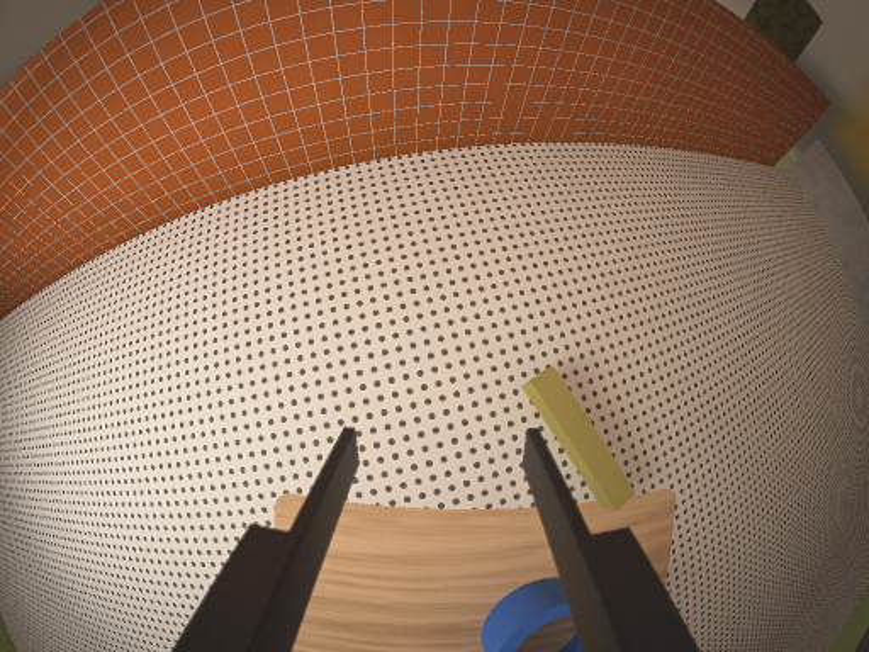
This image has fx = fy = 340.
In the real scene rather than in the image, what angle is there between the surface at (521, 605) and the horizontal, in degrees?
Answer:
90
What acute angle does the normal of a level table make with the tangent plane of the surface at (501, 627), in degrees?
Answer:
0
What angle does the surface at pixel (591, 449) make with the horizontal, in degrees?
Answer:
0
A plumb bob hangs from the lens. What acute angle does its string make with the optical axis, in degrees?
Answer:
19
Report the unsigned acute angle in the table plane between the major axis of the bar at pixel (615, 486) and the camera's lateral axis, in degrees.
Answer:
57
